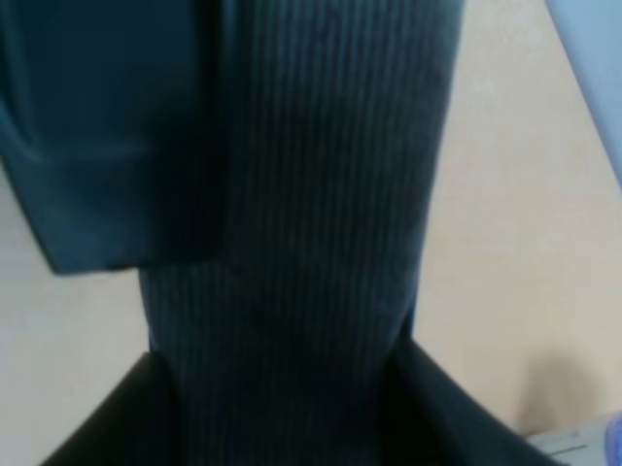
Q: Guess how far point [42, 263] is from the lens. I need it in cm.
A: I'd say 39.8 cm.
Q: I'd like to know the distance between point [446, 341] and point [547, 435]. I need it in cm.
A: Roughly 9.7 cm.
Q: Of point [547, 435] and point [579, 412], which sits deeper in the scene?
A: Point [579, 412], by depth.
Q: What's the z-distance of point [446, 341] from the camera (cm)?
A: That's 46.4 cm.
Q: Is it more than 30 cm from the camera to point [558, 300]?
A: yes
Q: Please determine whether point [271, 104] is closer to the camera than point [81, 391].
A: yes
